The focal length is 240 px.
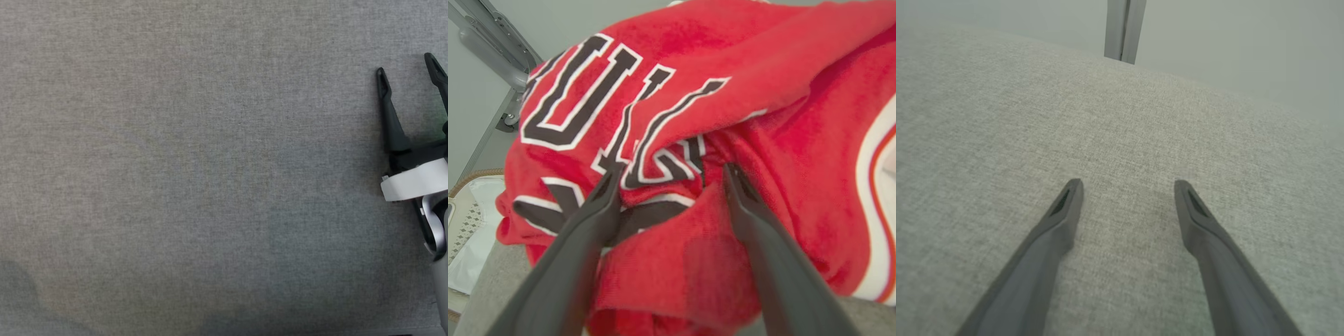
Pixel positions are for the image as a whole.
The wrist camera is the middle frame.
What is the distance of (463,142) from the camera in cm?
52.4

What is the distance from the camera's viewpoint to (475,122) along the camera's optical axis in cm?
54.3

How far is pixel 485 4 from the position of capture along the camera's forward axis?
508mm

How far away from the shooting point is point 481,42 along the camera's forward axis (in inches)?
20.50

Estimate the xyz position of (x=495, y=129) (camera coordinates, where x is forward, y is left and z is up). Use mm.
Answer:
(599, 461, 100)

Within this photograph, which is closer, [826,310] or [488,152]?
[826,310]

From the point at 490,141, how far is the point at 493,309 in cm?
60.9

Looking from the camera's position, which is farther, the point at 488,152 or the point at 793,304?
the point at 488,152

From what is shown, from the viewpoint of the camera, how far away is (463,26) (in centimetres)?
49.1

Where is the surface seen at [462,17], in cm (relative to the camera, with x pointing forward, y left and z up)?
(48.6, 47.0, 33.8)

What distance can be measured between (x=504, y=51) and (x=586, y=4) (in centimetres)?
28.3

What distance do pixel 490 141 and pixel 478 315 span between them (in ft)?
1.967

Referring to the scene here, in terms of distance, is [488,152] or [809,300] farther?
[488,152]

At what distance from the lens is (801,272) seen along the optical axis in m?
0.065

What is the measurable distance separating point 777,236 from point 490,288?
0.527 feet

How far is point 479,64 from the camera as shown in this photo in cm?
53.7

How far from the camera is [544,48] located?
2.023ft
